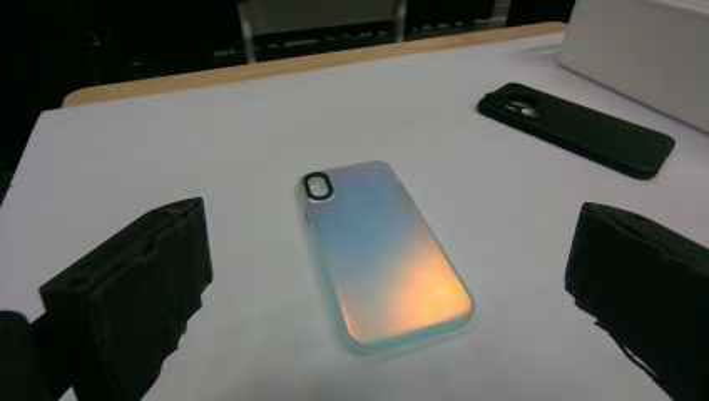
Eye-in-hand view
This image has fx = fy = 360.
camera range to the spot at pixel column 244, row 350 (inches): 7.3
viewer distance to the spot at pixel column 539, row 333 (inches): 7.7
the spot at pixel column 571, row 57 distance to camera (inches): 17.3
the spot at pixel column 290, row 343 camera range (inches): 7.4
